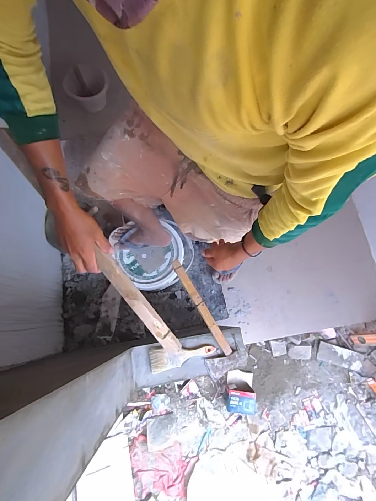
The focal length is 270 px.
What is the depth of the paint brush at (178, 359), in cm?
85.1
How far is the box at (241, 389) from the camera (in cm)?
142.3
